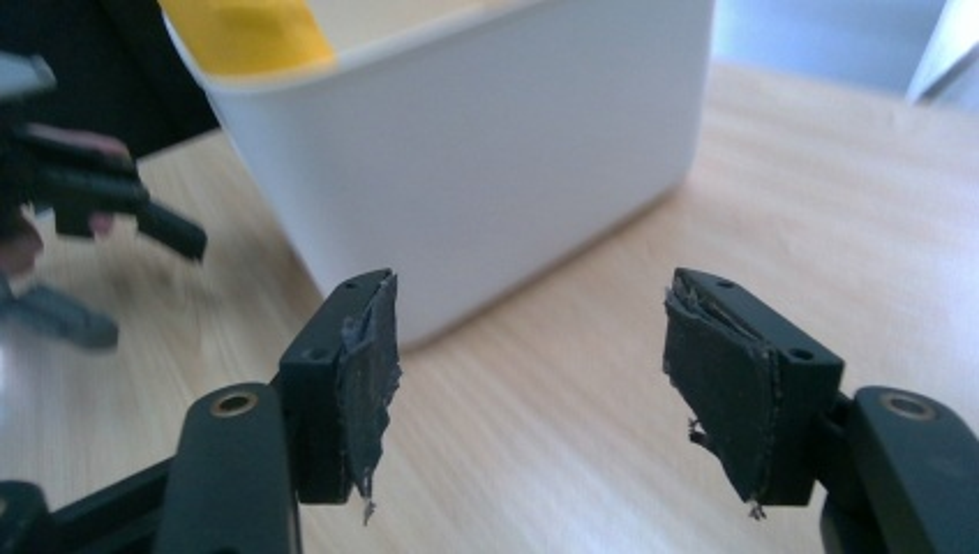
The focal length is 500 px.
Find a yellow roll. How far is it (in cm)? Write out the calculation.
Pixel: (243, 28)
Edge pixels: (183, 40), (326, 40)
Span in the image = 326 - 183 = 143 px
Physical span ≈ 4.5 cm
Depth = focal length · physical span / span in the image = 500 · 4.5 / 143 = 15.7 cm
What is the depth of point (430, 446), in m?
0.223
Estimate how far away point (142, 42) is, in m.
1.013
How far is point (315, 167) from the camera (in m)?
0.183
